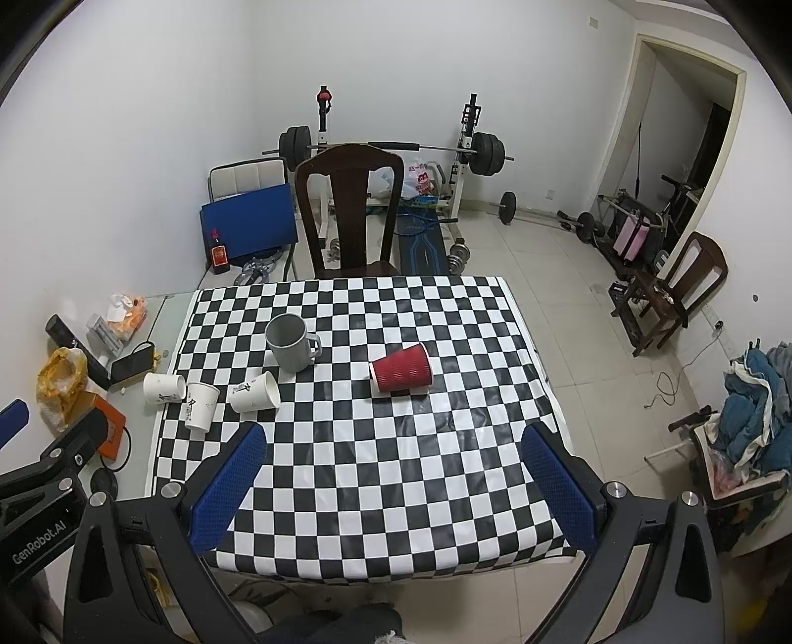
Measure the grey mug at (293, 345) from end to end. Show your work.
Real size ≈ 11.7 cm
Edges: (271, 319), (310, 364)
Size in pixels = √((310 - 271)² + (364 - 319)²) = 60 px
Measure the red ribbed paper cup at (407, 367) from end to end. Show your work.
Real size ≈ 10.5 cm
Edges: (371, 373), (429, 364)
Size in pixels = √((429 - 371)² + (373 - 364)²) = 59 px
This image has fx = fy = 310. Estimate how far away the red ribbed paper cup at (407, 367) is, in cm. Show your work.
Distance = focal length × real size / size in pixels = 310 × 10.5 / 59 = 55.2 cm
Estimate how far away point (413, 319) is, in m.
0.699
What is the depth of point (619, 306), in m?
1.775
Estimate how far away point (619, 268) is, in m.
2.092
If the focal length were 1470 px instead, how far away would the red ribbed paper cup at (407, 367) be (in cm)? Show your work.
Distance = focal length × real size / size in pixels = 1470 × 10.5 / 59 = 261.6 cm
